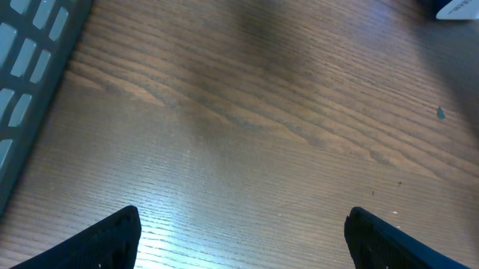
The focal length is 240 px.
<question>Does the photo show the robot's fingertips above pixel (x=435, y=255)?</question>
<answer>Yes.</answer>
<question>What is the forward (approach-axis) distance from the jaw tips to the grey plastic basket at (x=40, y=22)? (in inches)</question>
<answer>I'd say 4.4 inches.</answer>
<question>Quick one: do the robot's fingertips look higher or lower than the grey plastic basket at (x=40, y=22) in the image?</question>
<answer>The robot's fingertips are lower in the image.</answer>
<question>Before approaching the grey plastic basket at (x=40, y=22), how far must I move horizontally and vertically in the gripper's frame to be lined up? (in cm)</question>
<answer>Move the gripper 13.8 centimetres left and 6.9 centimetres up.</answer>
